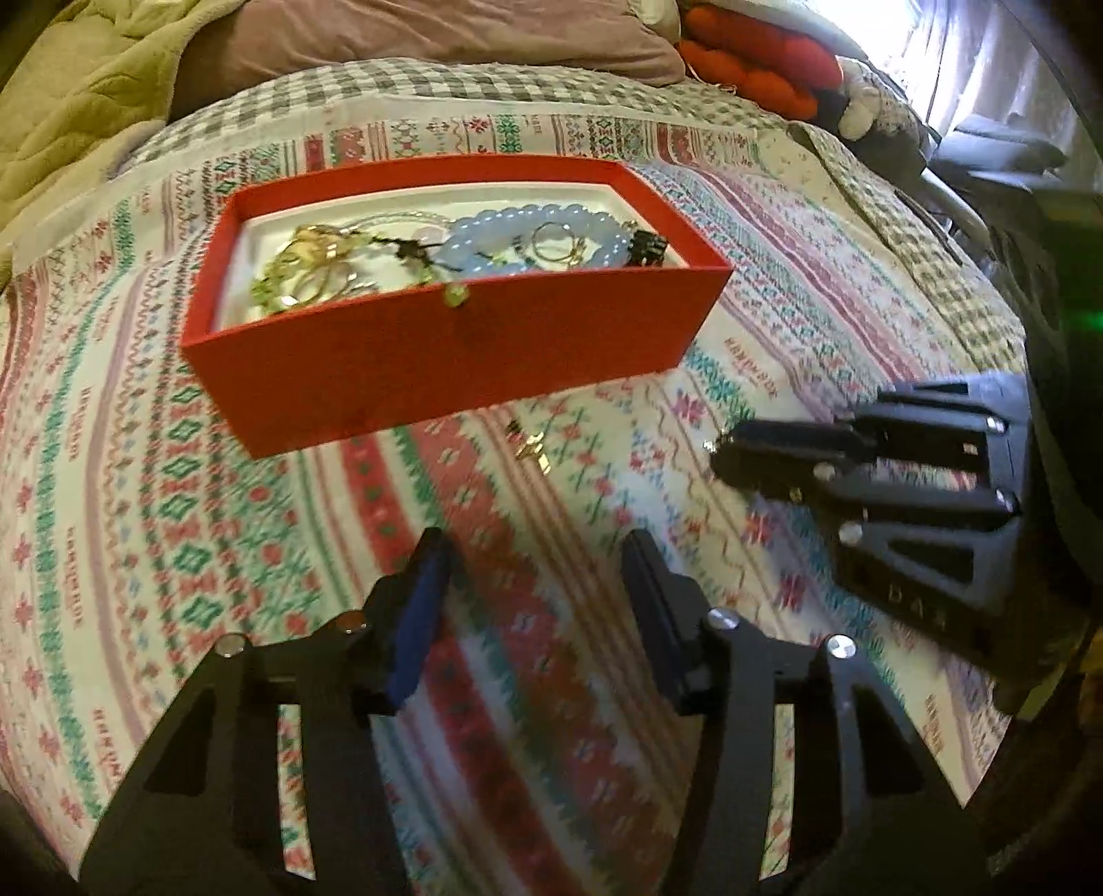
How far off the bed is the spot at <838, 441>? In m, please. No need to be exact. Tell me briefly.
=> Relative to the bed, the height of the spot at <838, 441> is 0.04 m.
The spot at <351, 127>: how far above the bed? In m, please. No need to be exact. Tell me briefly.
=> Measured up from the bed, the spot at <351, 127> is at 0.02 m.
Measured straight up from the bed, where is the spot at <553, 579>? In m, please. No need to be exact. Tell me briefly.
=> The spot at <553, 579> is 0.00 m above the bed.
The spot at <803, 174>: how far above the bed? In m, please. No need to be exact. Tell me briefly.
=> The spot at <803, 174> is 0.03 m above the bed.
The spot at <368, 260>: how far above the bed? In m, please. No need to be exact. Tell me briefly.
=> Relative to the bed, the height of the spot at <368, 260> is 0.03 m.
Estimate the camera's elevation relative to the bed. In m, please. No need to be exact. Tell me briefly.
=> The lens's height over the bed is 0.12 m.
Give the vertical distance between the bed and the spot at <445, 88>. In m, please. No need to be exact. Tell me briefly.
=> Measured up from the bed, the spot at <445, 88> is at 0.03 m.
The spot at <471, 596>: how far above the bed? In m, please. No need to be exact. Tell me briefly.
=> Measured up from the bed, the spot at <471, 596> is at 0.00 m.
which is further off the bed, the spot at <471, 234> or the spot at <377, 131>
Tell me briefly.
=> The one that's higher is the spot at <471, 234>.
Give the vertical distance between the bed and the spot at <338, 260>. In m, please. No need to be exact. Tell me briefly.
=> Relative to the bed, the height of the spot at <338, 260> is 0.04 m.
